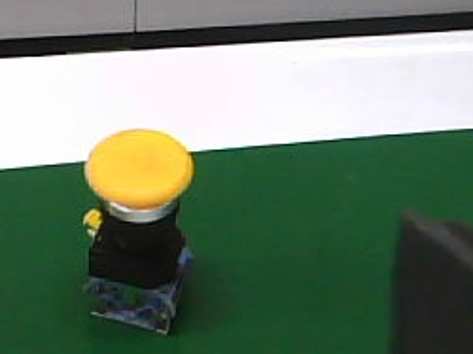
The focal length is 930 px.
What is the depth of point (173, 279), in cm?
35.3
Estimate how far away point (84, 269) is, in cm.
38.0
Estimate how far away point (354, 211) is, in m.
0.413
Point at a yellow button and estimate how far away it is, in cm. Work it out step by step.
Location: (139, 169)
Endpoints: (86, 169), (193, 169)
Size in the image = 193 - 86 = 107 px
Real size ≈ 3.8 cm
Distance = focal length * real size / size in the image = 930 * 3.8 / 107 = 33.0 cm
